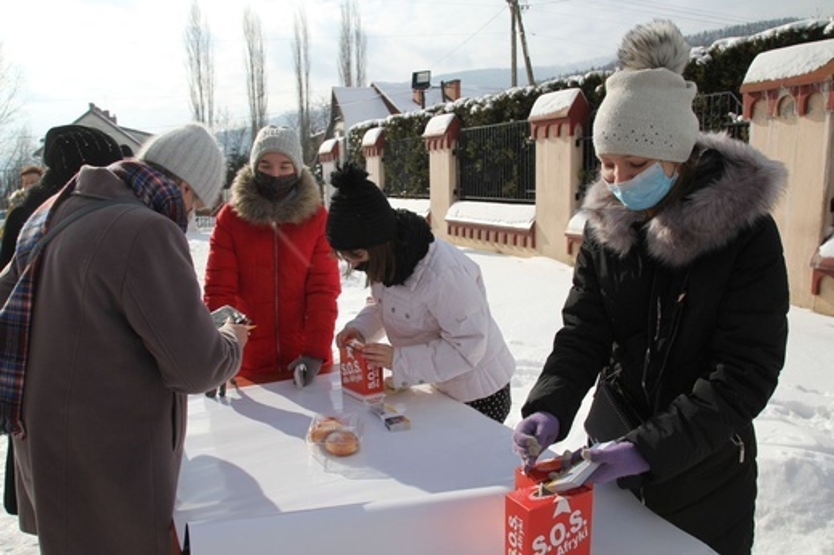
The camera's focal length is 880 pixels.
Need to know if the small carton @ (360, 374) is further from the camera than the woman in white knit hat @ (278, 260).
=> No.
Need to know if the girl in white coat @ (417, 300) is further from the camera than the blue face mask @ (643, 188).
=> Yes.
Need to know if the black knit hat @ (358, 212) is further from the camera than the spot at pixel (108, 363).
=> Yes.
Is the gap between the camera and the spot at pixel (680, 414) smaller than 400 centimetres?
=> Yes.
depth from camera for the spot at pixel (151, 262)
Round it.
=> I'd say 1.94 metres.
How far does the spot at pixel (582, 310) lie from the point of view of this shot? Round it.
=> Around 2.15 metres.
